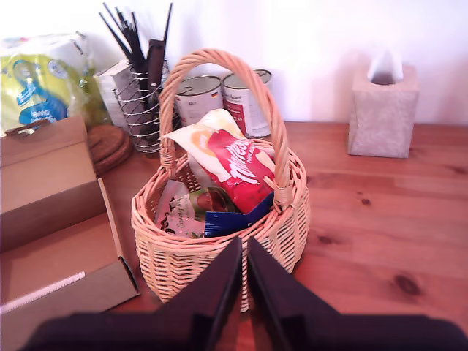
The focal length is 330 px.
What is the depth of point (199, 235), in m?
0.36
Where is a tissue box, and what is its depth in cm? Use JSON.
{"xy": [384, 110], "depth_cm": 52.8}
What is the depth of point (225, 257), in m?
0.11
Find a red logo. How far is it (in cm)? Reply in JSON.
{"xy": [234, 164], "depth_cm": 35.2}
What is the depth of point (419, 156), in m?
0.57
